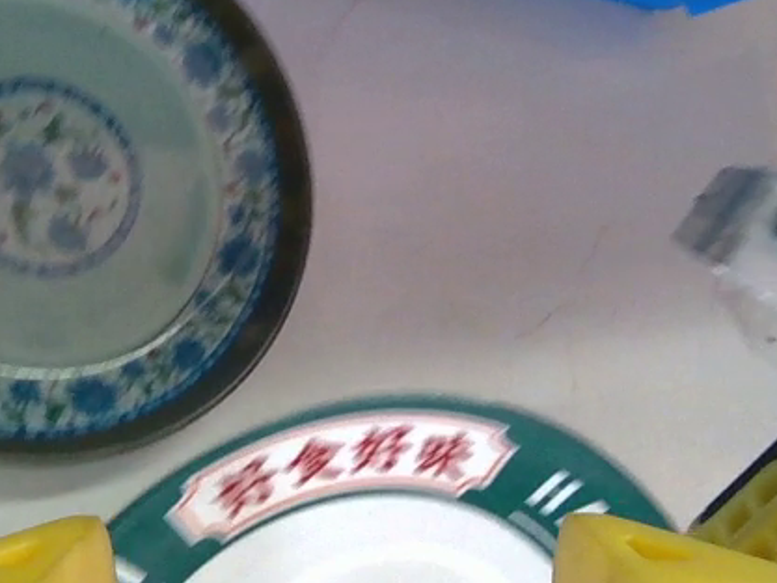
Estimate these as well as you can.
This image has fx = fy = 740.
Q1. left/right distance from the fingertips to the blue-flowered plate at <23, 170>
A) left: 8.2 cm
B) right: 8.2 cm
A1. A)

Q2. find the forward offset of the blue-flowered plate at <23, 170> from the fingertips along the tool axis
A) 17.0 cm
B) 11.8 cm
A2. B)

